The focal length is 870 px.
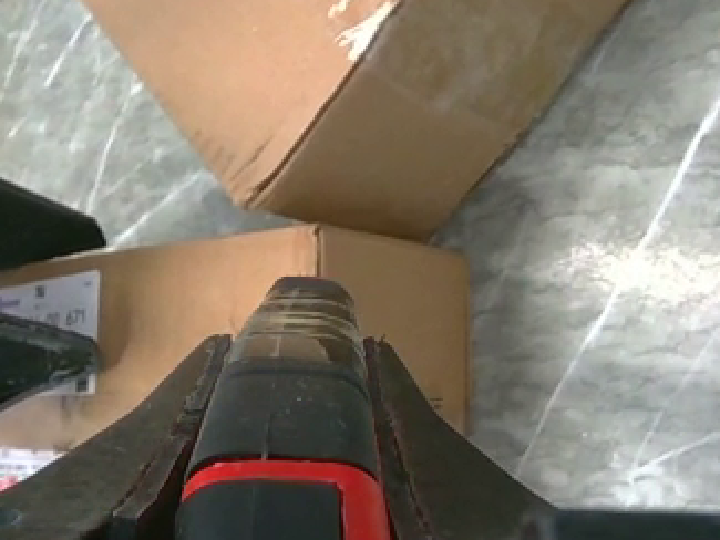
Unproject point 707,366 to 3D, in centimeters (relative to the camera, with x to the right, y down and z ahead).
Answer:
(11.1, 3.1, 28.3)

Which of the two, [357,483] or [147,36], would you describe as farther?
[147,36]

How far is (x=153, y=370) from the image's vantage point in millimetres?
295

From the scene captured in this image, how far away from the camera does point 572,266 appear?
1.027 ft

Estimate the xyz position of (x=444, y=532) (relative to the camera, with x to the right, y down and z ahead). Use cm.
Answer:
(0.7, 2.2, 7.4)

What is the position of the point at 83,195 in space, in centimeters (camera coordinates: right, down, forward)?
(-15.7, -4.2, 48.7)

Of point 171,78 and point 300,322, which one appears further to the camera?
point 171,78

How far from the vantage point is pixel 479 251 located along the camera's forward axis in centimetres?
33.5

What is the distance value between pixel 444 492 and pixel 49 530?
0.119 ft

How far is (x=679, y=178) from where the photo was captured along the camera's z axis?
294mm

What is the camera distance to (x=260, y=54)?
0.267 meters

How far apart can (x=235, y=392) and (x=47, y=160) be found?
17.66 inches

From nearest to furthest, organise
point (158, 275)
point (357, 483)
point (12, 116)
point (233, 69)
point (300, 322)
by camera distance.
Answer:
point (357, 483), point (300, 322), point (233, 69), point (158, 275), point (12, 116)

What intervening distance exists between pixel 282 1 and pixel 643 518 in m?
0.249

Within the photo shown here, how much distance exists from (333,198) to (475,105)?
0.188 feet

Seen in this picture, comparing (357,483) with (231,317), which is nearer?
(357,483)

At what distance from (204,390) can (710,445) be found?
21.2 centimetres

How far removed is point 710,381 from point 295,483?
232 mm

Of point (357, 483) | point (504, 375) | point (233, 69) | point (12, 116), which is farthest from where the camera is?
point (12, 116)

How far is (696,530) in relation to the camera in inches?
1.36

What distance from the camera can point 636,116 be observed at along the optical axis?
305 mm

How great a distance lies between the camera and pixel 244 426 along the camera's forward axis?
94 mm

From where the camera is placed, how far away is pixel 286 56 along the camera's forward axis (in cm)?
26.1
